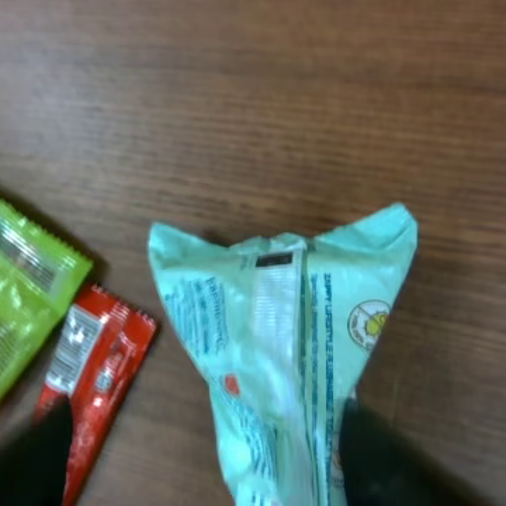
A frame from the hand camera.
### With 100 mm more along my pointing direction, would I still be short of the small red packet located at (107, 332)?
No

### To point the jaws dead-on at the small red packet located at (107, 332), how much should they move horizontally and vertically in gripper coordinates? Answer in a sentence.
The gripper should go 38 mm to the left and 30 mm down.

